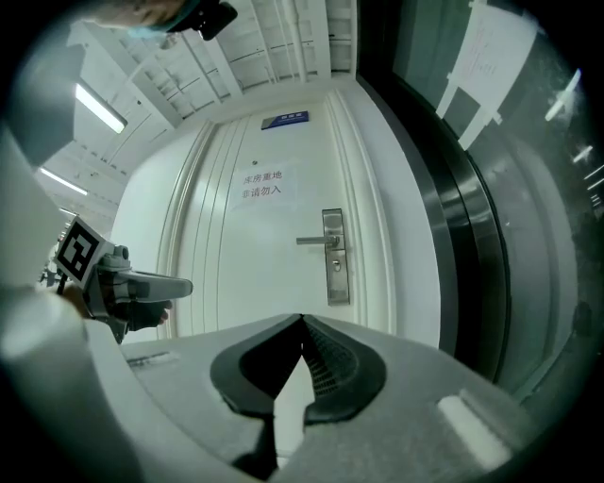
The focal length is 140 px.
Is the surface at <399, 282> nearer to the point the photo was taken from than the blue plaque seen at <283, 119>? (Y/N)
Y.
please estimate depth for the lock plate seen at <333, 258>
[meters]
0.468 m.
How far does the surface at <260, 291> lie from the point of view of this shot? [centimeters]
48.8 cm.
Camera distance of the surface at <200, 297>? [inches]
20.4 in.
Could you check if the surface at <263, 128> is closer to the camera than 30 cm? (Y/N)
N.
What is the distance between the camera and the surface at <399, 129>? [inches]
19.2 in.
